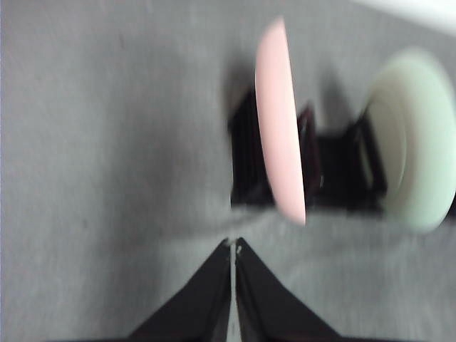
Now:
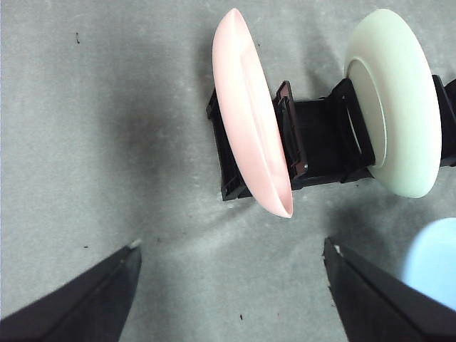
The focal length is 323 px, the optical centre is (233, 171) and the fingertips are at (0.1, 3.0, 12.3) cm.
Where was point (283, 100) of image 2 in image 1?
[305, 123]
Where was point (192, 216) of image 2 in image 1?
[198, 215]
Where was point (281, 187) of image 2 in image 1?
[301, 192]
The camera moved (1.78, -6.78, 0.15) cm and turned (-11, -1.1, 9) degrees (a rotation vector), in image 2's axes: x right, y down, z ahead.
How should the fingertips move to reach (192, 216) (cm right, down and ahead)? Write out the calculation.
In image 1: (198, 215)
Lens distortion: small
Without the rotation = (198, 215) rotated by (11, 1.1, -9) degrees = (207, 157)
Parallax in y = 157 - 216 = -59 px
Pixels from centre = 157 - 171 = -14 px
Depth = (focal length * move down - pixels from centre * move ahead) / parallax = (323 * (-6.78) - (-14) * 0.15) / (-59) = (-2189.94 - (-2.1)) / (-59) = -2187.84 / (-59) = 37.1 cm
Right of the camera = (x - centre x) * depth / focal length = (192 - 233) * 37.1 / 323 = -4.7 cm
Down from the camera = (y - centre y) * depth / focal length = (216 - 171) * 37.1 / 323 = 5.2 cm
From the fingertips = (right, down, depth) - fingertips = (-4.7, 5.2, 37.1) - (0.1, 3.0, 12.3) = (-4.8, 2.2, 24.8) cm
Between the fingers? no
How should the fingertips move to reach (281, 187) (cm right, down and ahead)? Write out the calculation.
In image 1: (301, 192)
Lens distortion: small
Without the rotation = (301, 192) rotated by (11, 1.1, -9) degrees = (306, 118)
Parallax in y = 118 - 187 = -69 px
Pixels from centre = 118 - 171 = -53 px
Depth = (focal length * move down - pixels from centre * move ahead) / parallax = (323 * (-6.78) - (-53) * 0.15) / (-69) = (-2189.94 - (-7.95)) / (-69) = -2181.99 / (-69) = 31.6 cm
Right of the camera = (x - centre x) * depth / focal length = (281 - 233) * 31.6 / 323 = 4.7 cm
Down from the camera = (y - centre y) * depth / focal length = (187 - 171) * 31.6 / 323 = 1.6 cm
From the fingertips = (right, down, depth) - fingertips = (4.7, 1.6, 31.6) - (0.1, 3.0, 12.3) = (4.6, -1.4, 19.3) cm
Between the fingers? no
